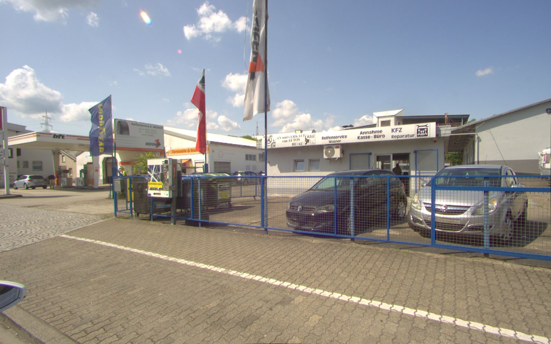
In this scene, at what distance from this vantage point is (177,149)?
107 ft

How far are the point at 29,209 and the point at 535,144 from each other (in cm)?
3666

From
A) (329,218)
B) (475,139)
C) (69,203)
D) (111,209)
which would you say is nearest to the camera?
(329,218)

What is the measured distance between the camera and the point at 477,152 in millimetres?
27696

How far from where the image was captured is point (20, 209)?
11.9m

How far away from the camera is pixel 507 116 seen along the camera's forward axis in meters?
26.5

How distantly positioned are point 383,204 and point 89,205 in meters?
13.4

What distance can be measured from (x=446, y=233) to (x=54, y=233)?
29.2ft

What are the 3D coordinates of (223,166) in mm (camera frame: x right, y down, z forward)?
(-5988, -1230, 31927)

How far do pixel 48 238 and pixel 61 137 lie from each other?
2381cm

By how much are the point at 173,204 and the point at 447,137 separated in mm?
11642

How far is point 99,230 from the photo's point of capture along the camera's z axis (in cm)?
718

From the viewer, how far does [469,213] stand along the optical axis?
4.99 metres

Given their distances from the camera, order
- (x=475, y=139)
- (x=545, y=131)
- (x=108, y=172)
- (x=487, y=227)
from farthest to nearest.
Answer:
(x=108, y=172) → (x=475, y=139) → (x=545, y=131) → (x=487, y=227)

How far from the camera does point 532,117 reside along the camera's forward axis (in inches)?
1005

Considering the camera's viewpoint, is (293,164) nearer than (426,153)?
No

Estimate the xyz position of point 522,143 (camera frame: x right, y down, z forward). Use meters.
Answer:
(22.74, -2.99, 25.94)

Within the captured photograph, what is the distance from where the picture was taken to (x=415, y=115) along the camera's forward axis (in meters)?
70.0

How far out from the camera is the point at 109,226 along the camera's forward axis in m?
7.67

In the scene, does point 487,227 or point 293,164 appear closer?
point 487,227

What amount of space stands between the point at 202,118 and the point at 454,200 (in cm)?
1070

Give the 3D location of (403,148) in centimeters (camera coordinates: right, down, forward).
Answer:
(604, -132, 1339)

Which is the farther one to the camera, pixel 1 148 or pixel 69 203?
pixel 1 148
